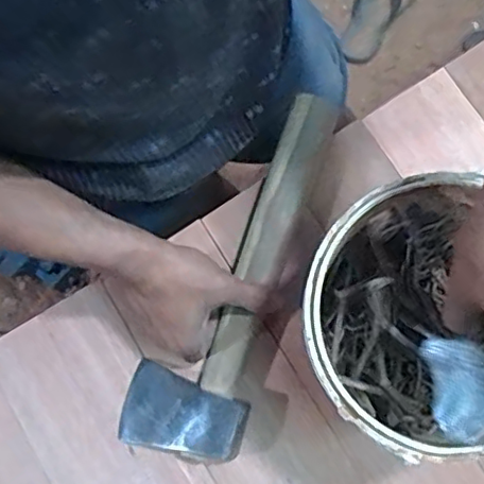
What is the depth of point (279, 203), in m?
0.56
